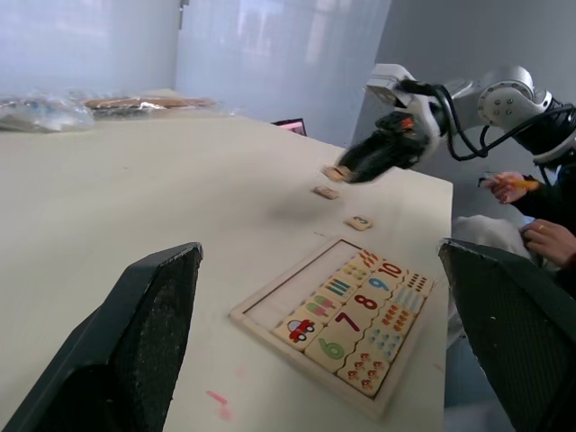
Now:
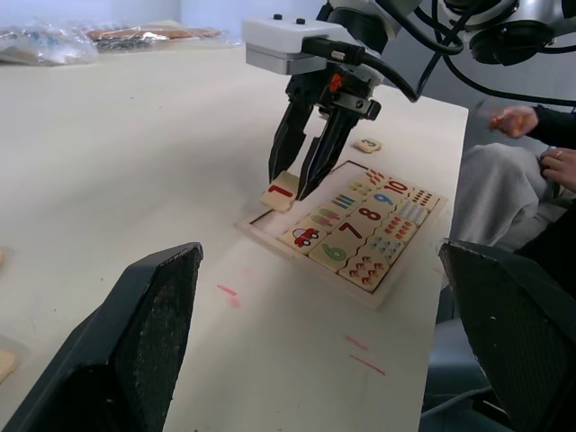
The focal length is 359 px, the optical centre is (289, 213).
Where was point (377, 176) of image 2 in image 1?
[371, 258]
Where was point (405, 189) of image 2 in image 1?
[399, 272]
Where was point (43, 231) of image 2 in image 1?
[17, 324]
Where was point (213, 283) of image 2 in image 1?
[204, 389]
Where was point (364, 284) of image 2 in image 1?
[364, 388]
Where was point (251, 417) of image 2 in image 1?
out of view
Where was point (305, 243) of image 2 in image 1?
[301, 338]
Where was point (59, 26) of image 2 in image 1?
[60, 96]
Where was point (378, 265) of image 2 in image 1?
[378, 363]
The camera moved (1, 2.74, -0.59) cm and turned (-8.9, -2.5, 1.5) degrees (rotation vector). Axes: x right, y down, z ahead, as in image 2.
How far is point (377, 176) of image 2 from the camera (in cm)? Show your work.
Same point in image 1: (371, 258)
Lens distortion: small
With the camera's turn undone = (371, 258) rotated by (8.9, 2.5, -1.5) degrees = (387, 200)
Shift in y = 200 - 176 = 24 px
Pixels from centre = 200 - 213 = -13 px
Depth = (focal length * move down - pixels from centre * move ahead) / shift = (359 * 2.74 - (-13) * (-0.59)) / 24 = (983.66 - 7.67) / 24 = 975.99 / 24 = 40.7 cm
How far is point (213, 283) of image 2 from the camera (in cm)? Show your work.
Same point in image 1: (204, 389)
Lens distortion: small
With the camera's turn undone = (204, 389) rotated by (8.9, 2.5, -1.5) degrees = (229, 325)
Shift in y = 325 - 283 = 42 px
Pixels from centre = 325 - 213 = 112 px
Depth = (focal length * move down - pixels from centre * move ahead) / shift = (359 * 2.74 - 112 * (-0.59)) / 42 = (983.66 - (-66.08)) / 42 = 1049.74 / 42 = 25.0 cm
